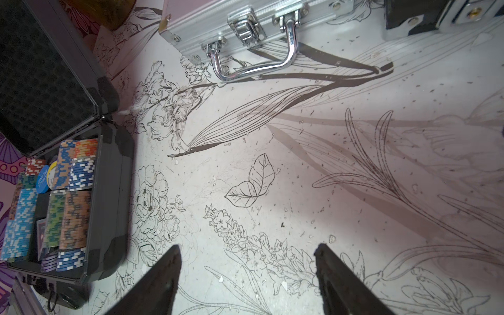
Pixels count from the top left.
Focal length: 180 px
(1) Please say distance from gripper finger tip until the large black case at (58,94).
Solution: ~0.394 m
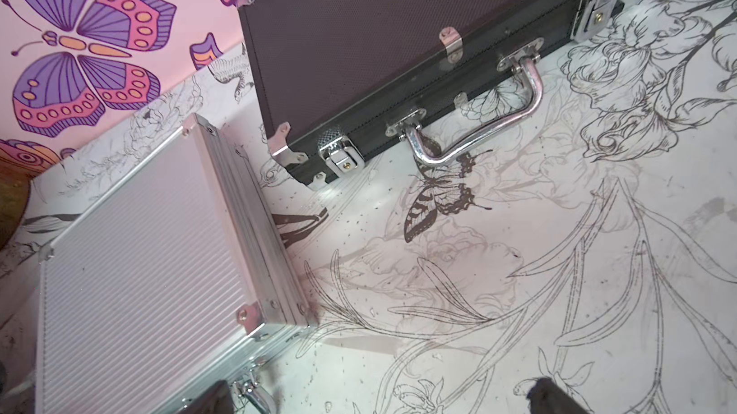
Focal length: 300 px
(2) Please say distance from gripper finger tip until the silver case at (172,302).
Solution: ~0.200 m
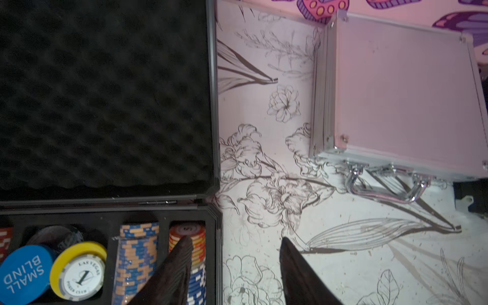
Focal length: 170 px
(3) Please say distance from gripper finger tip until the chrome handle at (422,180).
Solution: ~0.300 m
